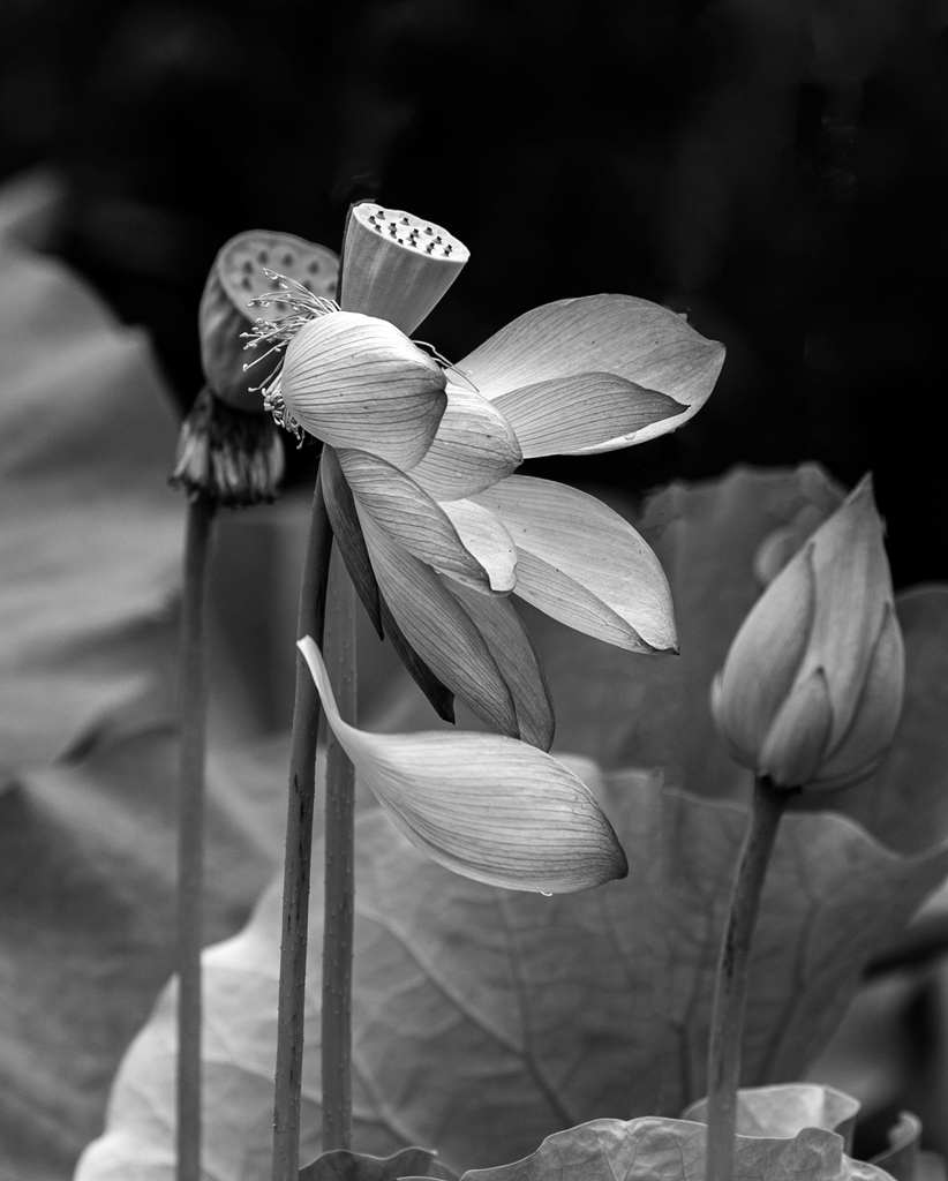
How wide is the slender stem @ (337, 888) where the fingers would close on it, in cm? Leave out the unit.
0.8
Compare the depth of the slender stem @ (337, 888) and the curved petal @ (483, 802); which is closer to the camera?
curved petal
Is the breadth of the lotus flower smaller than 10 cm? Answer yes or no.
No.
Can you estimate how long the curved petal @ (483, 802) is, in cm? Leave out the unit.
12.1
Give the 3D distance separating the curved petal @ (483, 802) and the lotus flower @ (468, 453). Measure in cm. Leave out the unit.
10.9
